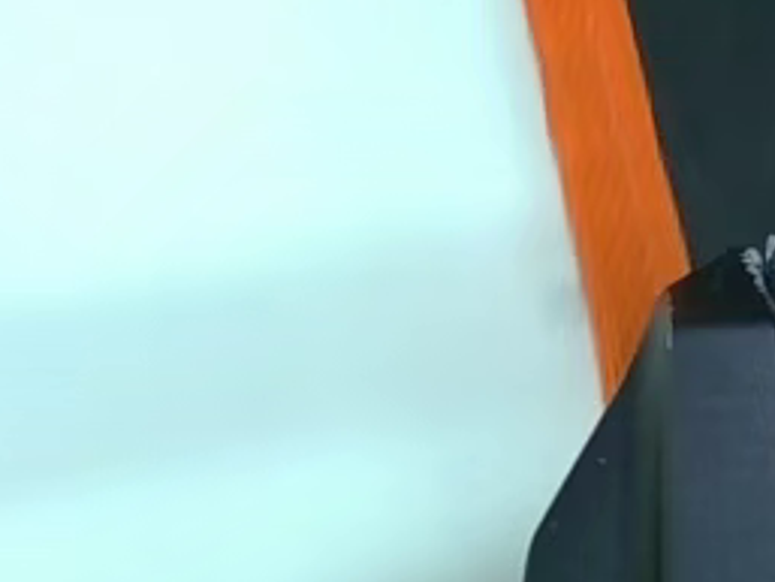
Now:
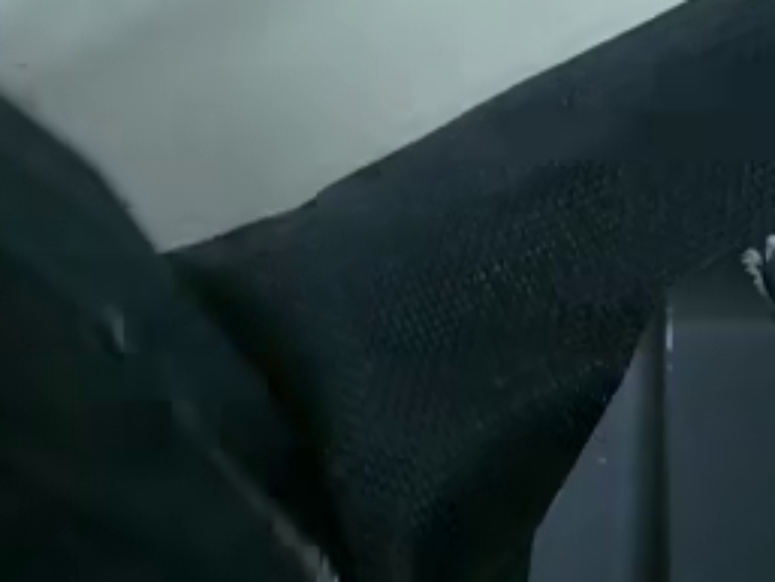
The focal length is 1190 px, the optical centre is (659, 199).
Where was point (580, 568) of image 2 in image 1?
on the gripper
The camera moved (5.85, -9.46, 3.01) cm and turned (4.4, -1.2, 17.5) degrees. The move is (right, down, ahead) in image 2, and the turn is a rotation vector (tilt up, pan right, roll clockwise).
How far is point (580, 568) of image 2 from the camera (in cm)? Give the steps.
Match in image 1: it moves with the camera, so can't triangulate
Estimated depth: about 6.2 cm
